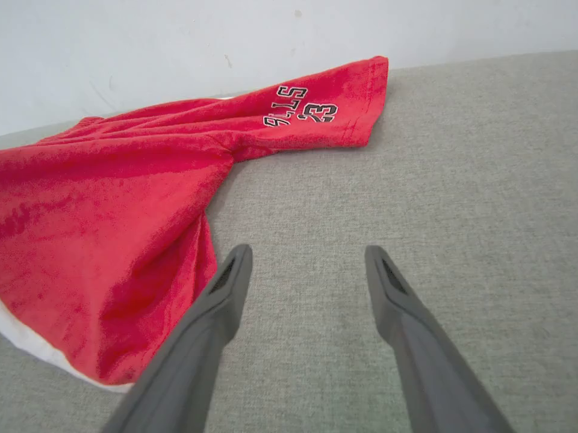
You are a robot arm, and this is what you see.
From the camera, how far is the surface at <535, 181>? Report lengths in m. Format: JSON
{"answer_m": 0.175}

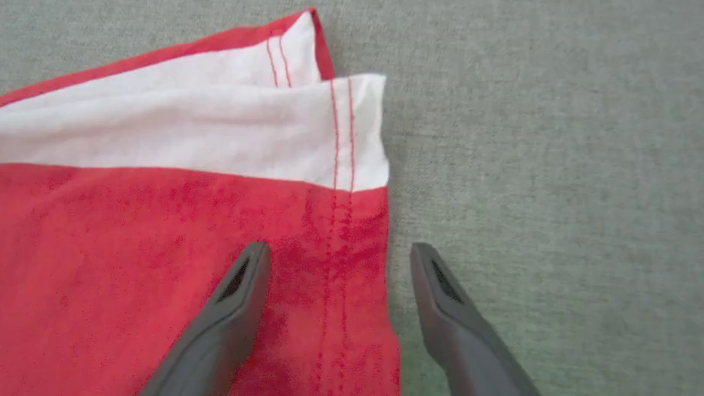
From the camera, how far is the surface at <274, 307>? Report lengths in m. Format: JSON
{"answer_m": 0.104}

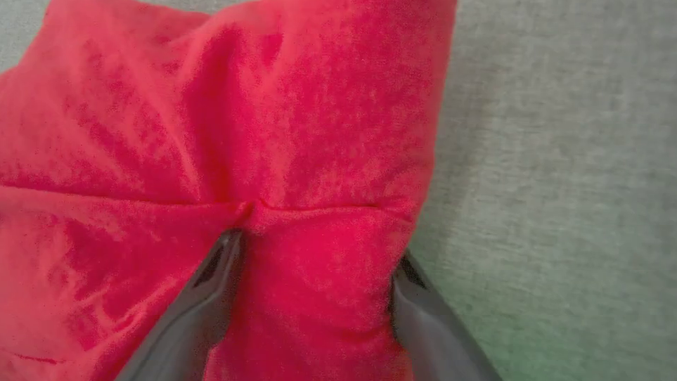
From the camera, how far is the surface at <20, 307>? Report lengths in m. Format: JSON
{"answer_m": 0.095}

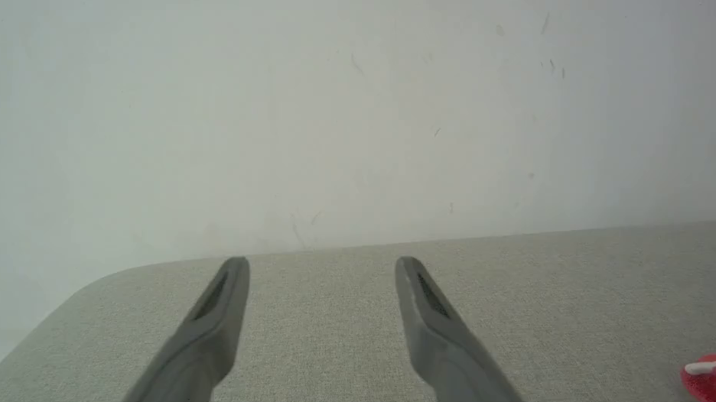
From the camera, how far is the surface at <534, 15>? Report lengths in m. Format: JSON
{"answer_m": 0.545}

